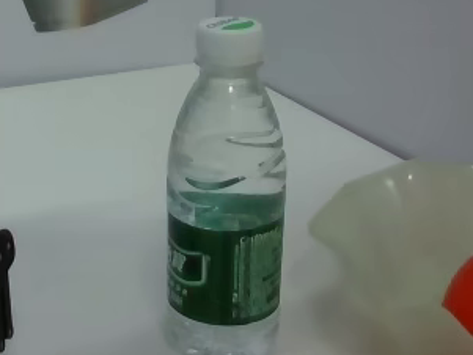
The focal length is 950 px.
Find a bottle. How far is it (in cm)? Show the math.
Pixel: (225, 156)
Edges: (167, 191), (285, 193)
Size in pixels = √((285 - 167)² + (193 - 191)²) = 118 px
Actual size ≈ 5.9 cm
Depth = focal length × actual size / size in pixels = 950 × 5.9 / 118 = 47.5 cm
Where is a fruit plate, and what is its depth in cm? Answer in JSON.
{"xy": [399, 226], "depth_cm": 57.8}
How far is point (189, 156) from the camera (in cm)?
46.6
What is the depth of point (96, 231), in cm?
65.6
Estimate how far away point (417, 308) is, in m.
0.48
